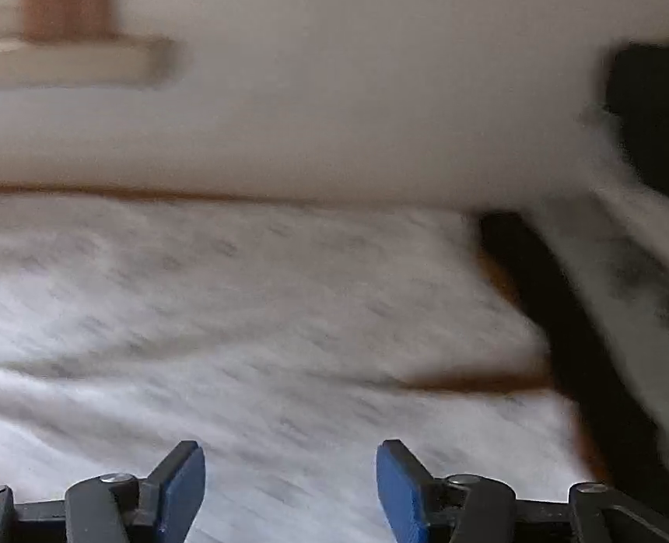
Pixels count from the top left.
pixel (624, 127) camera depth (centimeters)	34
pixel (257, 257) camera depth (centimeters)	31
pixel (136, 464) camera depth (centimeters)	17
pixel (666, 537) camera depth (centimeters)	7
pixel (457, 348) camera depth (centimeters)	24
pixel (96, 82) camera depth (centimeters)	33
